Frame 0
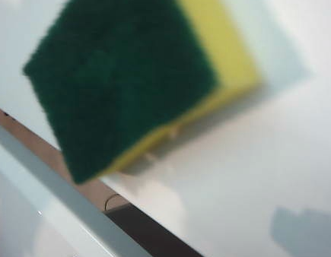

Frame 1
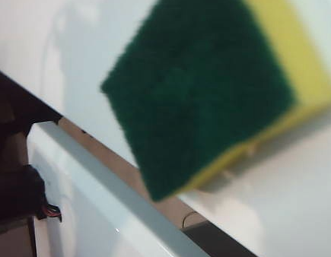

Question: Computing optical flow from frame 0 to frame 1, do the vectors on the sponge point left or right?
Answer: Right

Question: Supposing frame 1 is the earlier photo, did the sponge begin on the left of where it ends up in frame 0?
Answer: No

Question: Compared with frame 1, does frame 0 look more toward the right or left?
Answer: Right

